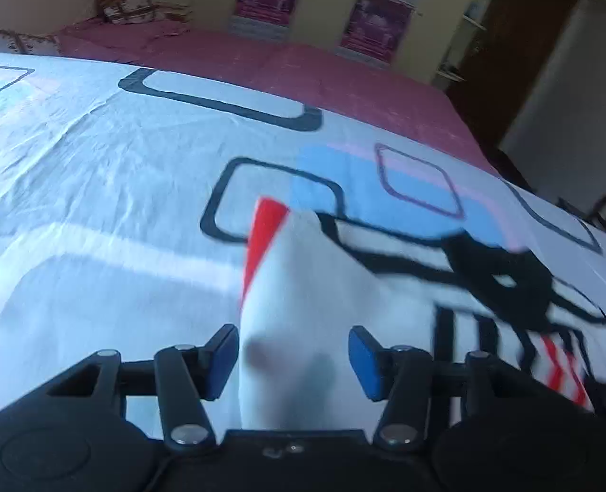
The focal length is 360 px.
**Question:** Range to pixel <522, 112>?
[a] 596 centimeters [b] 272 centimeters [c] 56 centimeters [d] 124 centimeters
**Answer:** b

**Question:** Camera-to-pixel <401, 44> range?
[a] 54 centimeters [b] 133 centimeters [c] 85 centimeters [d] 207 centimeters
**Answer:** d

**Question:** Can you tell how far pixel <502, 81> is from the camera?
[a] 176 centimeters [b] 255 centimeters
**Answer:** b

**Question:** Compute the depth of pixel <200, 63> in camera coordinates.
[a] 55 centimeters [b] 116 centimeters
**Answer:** b

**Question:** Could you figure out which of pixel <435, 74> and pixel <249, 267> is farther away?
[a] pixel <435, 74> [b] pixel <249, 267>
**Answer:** a

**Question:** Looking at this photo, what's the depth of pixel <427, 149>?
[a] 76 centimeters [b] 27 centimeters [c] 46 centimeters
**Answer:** c

